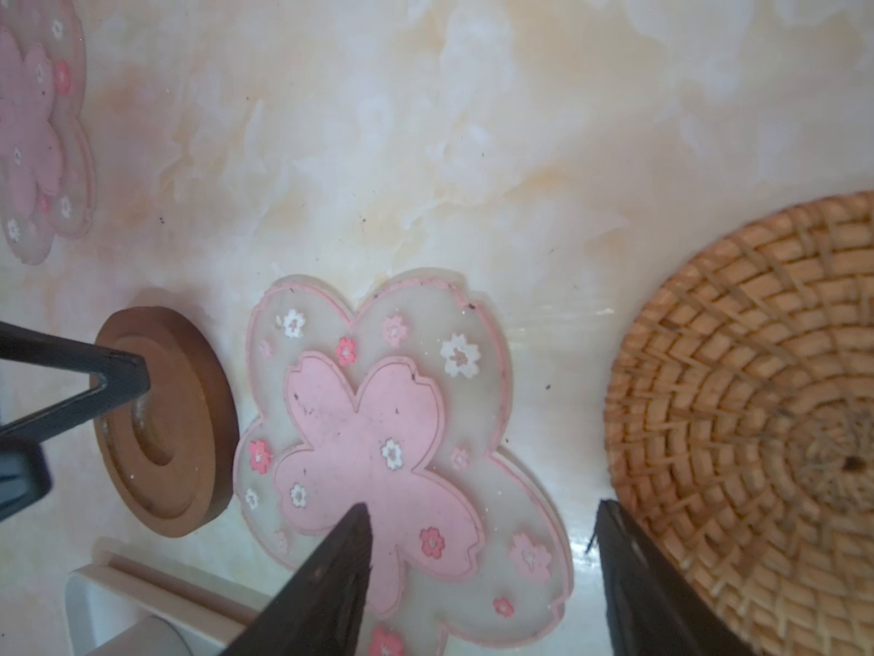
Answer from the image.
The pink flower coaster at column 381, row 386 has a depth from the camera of 13.6 centimetres.
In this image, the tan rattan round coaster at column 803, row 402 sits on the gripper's right.
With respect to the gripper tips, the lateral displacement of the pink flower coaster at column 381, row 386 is 3.6 centimetres left.
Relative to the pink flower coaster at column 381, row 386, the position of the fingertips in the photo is lower.
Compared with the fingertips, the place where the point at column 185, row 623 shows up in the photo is lower.
